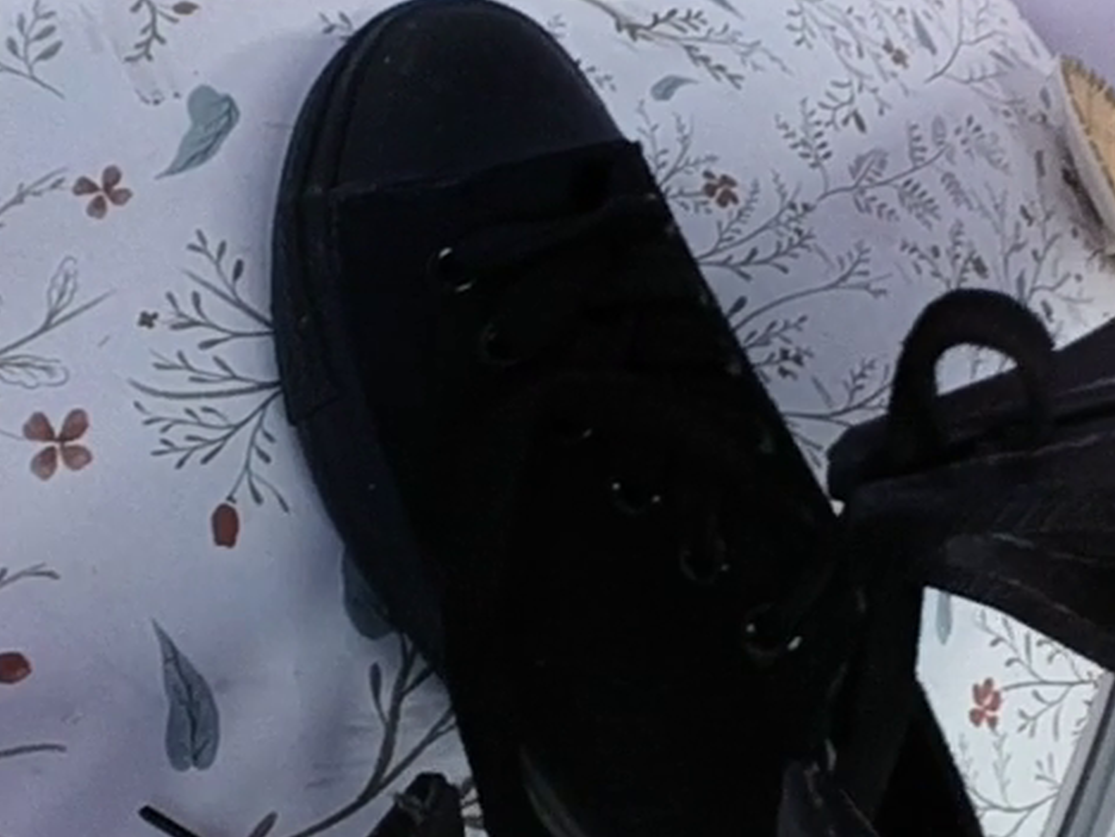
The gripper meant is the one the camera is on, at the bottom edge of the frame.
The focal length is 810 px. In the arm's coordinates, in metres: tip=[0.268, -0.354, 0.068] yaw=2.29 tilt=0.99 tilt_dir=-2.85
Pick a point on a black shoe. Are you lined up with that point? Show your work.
Black shoe: at (575, 501)
Going straight down, the gripper lands at: (501, 790)
Offset right in the image ≈ 0.006 m
Offset up in the image ≈ 0.048 m
Image right, in the arm's axes = (cos(yaw), sin(yaw)) = (cos(2.29), sin(2.29)) = (-0.659, 0.752)
Image up, in the arm's axes = (-sin(yaw), cos(yaw)) = (-0.752, -0.659)
Move = offset right · image right + offset up · image up = 0.006 · (-0.659, 0.752) + 0.048 · (-0.752, -0.659) = (-0.040, -0.027) m
Goal = tip + move = (0.268, -0.354) + (-0.040, -0.027) = (0.228, -0.381) m
Length of the move = √((-0.040)² + (-0.027)²) = 0.048 m
Lined up (within 0.02 m)? 0.048 ≥ 0.02, so no
